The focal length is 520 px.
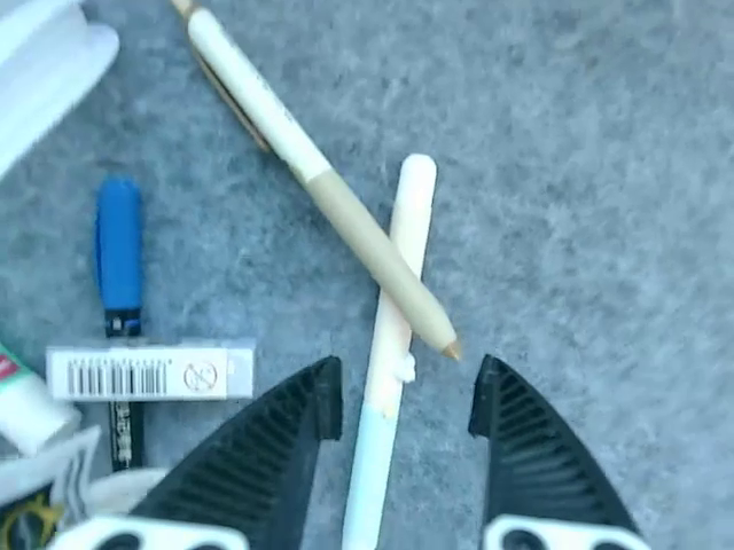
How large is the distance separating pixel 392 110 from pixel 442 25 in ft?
0.10

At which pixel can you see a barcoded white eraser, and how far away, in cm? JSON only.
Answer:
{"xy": [149, 372], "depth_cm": 15.9}

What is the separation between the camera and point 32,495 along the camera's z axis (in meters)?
0.17

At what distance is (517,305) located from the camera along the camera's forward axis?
6.62 inches

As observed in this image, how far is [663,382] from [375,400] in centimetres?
9.2

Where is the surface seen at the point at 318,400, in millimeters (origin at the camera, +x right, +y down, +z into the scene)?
(-14, 28, 117)

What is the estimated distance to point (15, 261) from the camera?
18.3 cm

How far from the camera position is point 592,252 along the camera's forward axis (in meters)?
0.17

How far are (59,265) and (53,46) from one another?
0.237ft

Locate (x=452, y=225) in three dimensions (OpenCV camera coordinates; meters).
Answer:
(0.023, -0.016, 0.168)

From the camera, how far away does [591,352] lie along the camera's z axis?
0.17 m

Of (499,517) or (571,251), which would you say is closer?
(499,517)

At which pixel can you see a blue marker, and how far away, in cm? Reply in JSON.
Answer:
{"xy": [118, 246], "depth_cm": 17.0}

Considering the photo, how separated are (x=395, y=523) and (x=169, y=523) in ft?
0.39

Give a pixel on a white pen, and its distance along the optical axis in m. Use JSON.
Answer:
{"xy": [390, 332], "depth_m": 0.166}

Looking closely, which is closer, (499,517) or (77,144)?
(499,517)

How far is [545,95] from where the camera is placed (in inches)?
6.40

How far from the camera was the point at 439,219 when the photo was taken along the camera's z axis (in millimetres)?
168

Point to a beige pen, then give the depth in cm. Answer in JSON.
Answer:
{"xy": [310, 172], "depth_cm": 15.5}

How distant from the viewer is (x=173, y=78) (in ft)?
0.56

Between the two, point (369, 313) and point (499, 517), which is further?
point (369, 313)
